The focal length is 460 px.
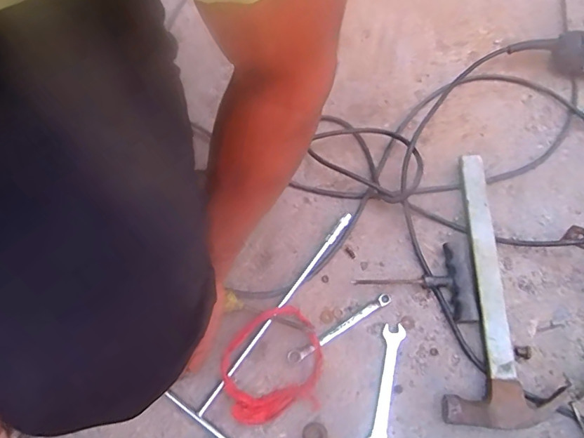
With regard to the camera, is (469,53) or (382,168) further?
(469,53)

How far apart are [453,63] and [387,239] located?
0.326 m

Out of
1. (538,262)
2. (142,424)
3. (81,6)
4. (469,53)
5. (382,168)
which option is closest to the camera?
(81,6)

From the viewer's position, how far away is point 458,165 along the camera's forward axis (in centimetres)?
62.1

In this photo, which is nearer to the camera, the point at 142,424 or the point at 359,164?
the point at 142,424

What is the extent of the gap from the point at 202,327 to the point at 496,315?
347mm

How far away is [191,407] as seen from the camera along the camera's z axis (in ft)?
1.592

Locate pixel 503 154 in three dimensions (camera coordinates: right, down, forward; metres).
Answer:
(0.294, -0.089, 0.634)

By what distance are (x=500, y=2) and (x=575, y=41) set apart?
0.528 feet

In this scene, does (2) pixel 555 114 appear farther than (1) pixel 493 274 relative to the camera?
Yes

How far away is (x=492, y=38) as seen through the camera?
2.389ft

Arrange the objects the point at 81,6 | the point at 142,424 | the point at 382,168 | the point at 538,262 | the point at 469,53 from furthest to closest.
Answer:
1. the point at 469,53
2. the point at 382,168
3. the point at 538,262
4. the point at 142,424
5. the point at 81,6

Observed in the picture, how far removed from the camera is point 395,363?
508mm

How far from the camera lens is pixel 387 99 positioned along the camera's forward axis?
2.240 feet

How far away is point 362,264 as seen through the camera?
1.844 feet

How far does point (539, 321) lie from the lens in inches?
20.82

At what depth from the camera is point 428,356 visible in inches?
20.23

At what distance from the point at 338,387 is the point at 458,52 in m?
0.543

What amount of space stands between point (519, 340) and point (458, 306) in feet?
0.265

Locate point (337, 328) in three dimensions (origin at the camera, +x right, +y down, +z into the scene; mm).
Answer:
(53, 126, 525)

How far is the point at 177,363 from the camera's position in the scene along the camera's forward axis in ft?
1.012

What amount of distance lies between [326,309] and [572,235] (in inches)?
11.95

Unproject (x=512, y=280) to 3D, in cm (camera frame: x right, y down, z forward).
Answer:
(26.9, 7.5, 55.5)
